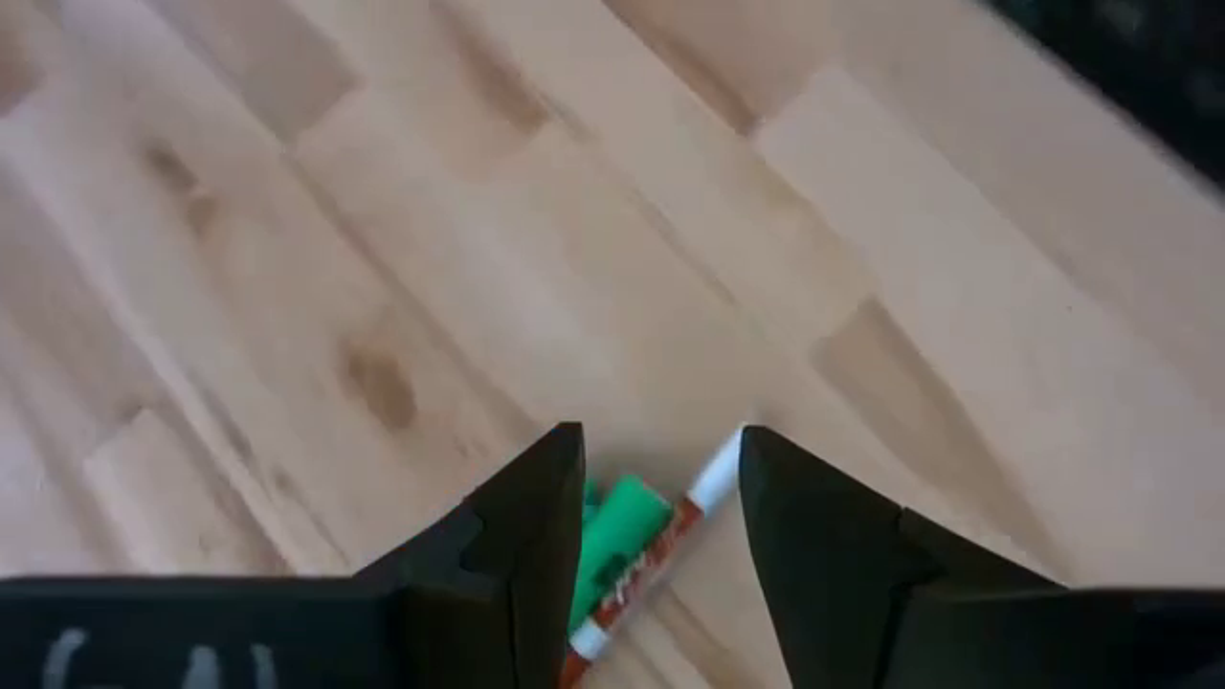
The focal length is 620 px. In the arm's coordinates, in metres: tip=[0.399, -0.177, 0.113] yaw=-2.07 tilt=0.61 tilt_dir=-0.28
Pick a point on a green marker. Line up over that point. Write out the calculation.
Green marker: pixel (623, 536)
Where the gripper would land: (693, 479)
Offset right in the image ≈ -0.022 m
Offset up in the image ≈ -0.018 m
Image right, in the arm's axes = (cos(yaw), sin(yaw)) = (cos(-2.07), sin(-2.07)) = (-0.479, -0.878)
Image up, in the arm's axes = (-sin(yaw), cos(yaw)) = (0.878, -0.479)
Move = offset right × image right + offset up × image up = -0.022 × (-0.479, -0.878) + (-0.018) × (0.878, -0.479) = (-0.005, 0.028) m
Goal = tip + move = (0.399, -0.177) + (-0.005, 0.028) = (0.394, -0.149) m
Length of the move = √((-0.005)² + 0.028²) = 0.028 m
Already lined up (within 0.02 m)? 0.028 ≥ 0.02, so no
